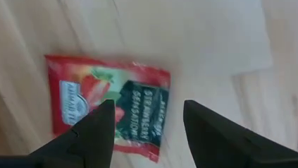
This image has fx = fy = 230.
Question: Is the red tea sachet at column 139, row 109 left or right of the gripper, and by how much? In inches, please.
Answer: left 0.2 inches

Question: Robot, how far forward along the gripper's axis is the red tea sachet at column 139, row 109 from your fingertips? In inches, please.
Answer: 0.8 inches

